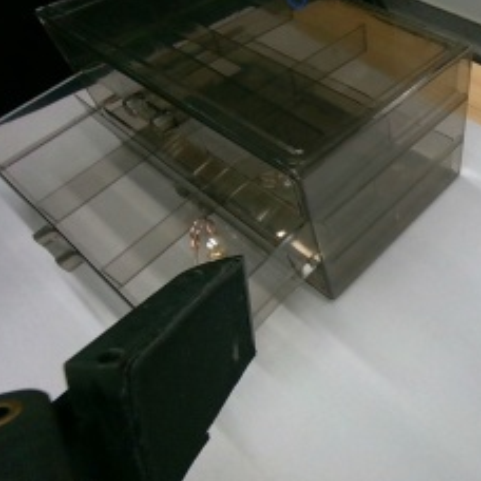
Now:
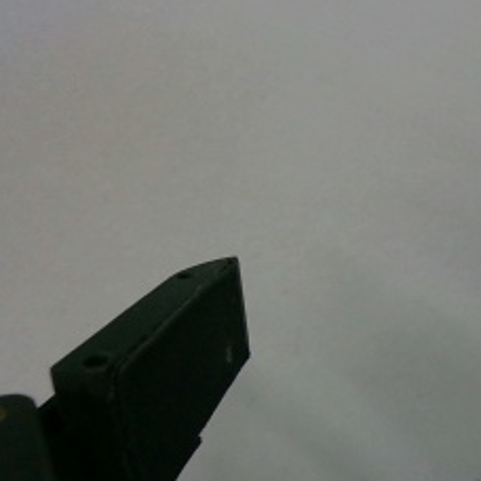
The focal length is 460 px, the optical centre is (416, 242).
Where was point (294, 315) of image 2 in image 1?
out of view
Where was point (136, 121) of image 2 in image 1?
out of view
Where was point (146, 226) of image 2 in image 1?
out of view
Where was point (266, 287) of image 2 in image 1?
out of view
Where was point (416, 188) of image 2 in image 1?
out of view
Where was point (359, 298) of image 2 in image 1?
out of view
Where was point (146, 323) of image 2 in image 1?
on the gripper
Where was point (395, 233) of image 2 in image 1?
out of view
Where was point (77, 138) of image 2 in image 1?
out of view
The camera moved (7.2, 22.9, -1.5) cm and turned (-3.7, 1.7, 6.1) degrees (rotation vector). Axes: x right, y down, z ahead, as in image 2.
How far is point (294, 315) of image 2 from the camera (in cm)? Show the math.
In image 1: out of view, so can't triangulate
Depth: about 13.4 cm
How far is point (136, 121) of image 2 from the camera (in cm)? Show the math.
In image 1: out of view, so can't triangulate
Depth: about 18.4 cm
